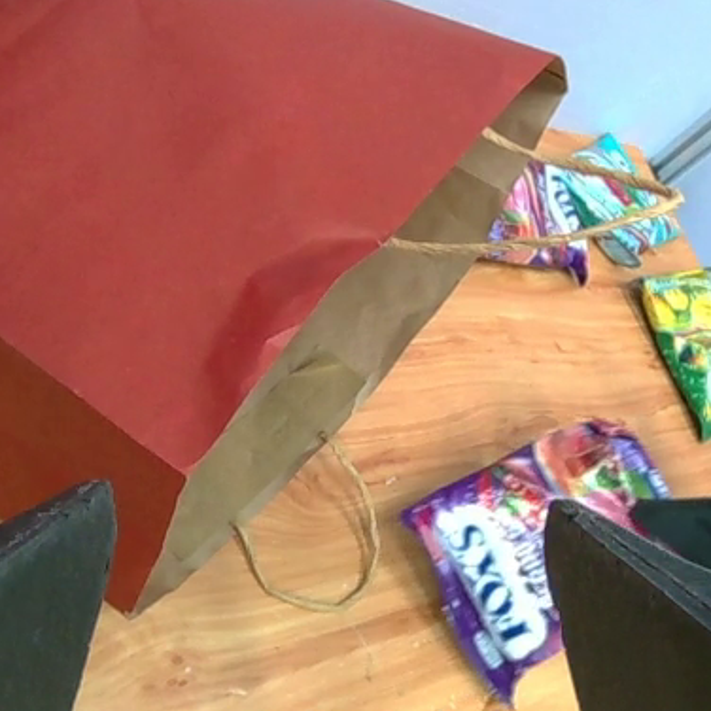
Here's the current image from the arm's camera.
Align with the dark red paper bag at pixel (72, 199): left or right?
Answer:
left
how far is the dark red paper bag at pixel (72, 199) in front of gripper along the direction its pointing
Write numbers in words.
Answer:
fourteen centimetres
